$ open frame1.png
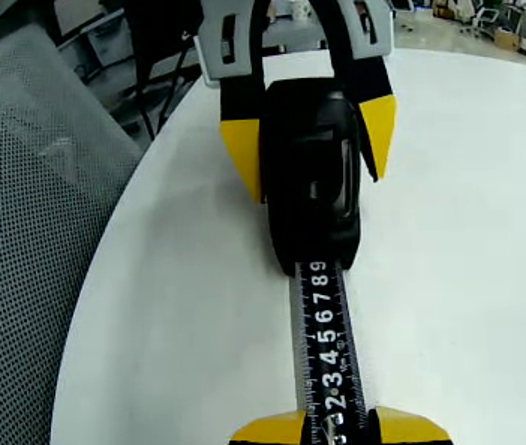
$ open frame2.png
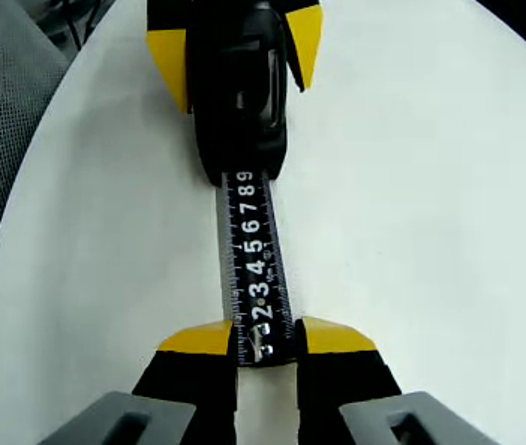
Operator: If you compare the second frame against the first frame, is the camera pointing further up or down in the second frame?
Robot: down
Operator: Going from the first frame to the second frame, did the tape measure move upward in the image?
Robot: yes
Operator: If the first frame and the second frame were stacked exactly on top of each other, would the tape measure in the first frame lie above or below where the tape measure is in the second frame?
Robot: below
